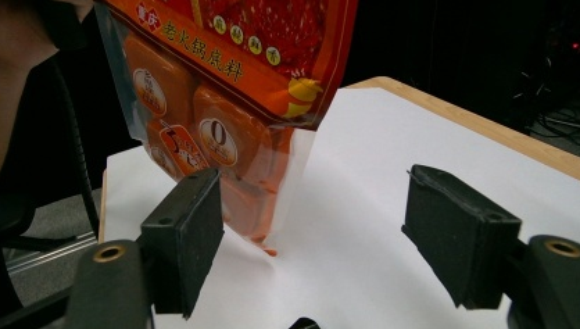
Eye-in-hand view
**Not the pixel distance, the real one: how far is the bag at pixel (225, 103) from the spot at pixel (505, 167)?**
36.5 cm.

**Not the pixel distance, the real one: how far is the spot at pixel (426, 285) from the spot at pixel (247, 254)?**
17.0 cm.

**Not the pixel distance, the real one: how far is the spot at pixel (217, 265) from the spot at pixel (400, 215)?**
20.0 cm.

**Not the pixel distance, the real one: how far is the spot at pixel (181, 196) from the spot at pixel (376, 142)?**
39.2 cm.

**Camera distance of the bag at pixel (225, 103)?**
16.0 cm.

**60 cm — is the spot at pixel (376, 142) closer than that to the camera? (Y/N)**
Y.

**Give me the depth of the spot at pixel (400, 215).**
32.6 cm.

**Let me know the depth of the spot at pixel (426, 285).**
26.1 cm.

